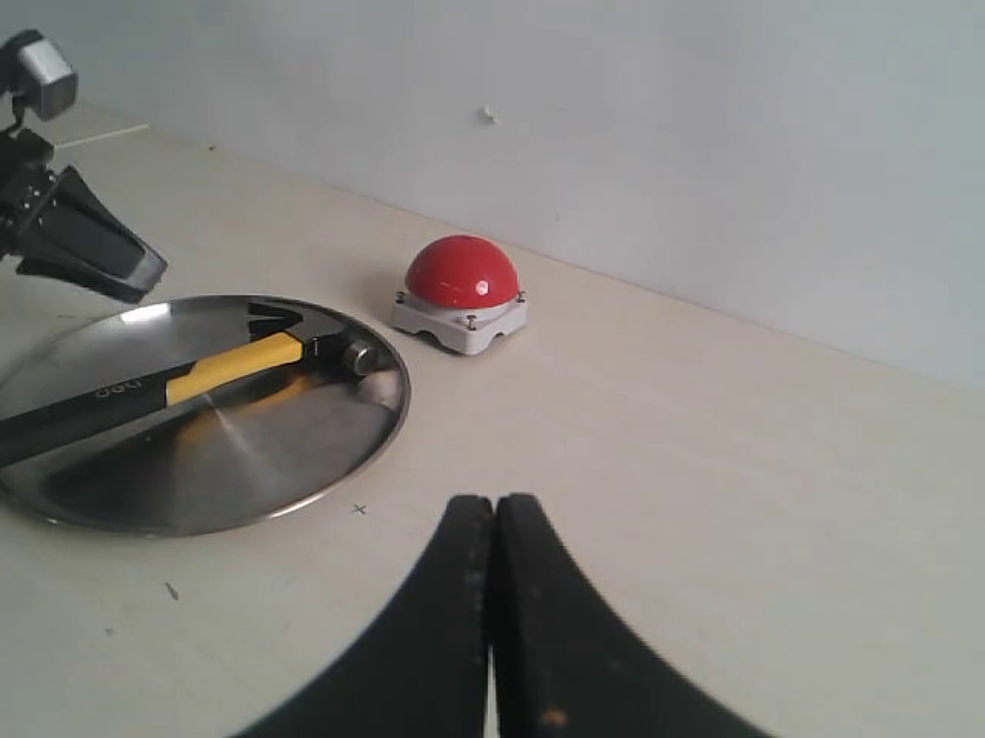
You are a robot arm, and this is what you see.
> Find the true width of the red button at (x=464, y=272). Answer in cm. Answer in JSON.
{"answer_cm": 8.5}
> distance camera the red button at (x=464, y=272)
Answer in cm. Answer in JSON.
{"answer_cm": 58.3}
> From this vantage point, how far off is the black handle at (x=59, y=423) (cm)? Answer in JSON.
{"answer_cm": 42.7}
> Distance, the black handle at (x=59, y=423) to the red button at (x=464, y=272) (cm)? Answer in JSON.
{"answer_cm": 28.7}
